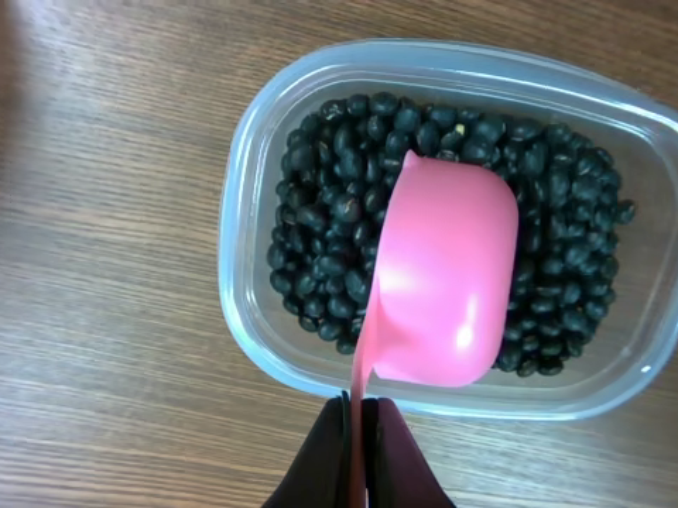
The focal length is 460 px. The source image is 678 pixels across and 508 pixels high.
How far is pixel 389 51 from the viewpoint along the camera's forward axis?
0.129 m

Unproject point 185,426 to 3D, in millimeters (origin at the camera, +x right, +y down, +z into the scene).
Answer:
(-82, 93, 250)

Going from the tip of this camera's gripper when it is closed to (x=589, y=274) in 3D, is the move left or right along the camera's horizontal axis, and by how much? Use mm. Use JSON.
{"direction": "right", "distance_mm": 93}

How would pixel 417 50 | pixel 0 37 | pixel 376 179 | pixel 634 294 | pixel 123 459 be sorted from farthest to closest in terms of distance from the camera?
pixel 123 459
pixel 634 294
pixel 0 37
pixel 376 179
pixel 417 50

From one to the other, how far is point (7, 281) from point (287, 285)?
151mm

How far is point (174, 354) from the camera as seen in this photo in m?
0.238

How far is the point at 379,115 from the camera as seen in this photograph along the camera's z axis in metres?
0.156

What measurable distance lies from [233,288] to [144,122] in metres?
0.103

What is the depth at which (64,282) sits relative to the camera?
0.742 feet

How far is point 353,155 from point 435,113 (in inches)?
1.25

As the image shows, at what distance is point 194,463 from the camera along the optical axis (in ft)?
0.842

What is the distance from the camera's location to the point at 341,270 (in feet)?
0.543

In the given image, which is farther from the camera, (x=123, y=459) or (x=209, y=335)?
(x=123, y=459)

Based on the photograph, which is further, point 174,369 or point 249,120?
point 174,369

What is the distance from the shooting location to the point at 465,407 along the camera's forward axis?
0.164m

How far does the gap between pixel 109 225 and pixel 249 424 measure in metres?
0.125

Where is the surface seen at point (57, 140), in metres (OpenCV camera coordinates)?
(-0.124, -0.050, 0.207)

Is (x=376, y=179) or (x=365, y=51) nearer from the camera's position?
(x=365, y=51)

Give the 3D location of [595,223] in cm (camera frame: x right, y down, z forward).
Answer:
(9.8, -1.2, 16.9)

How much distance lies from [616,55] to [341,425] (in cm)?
20.9

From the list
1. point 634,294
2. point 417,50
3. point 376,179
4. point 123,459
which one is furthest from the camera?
point 123,459

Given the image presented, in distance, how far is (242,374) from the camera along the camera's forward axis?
0.241m

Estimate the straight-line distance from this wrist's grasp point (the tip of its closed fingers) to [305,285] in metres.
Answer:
0.079

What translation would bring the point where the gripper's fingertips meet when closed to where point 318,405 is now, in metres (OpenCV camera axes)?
(-0.015, 0.047, 0.152)

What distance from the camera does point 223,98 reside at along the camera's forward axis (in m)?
0.202

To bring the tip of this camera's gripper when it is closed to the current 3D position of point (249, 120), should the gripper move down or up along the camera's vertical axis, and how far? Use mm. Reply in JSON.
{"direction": "up", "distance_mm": 74}

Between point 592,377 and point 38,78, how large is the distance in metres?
0.259
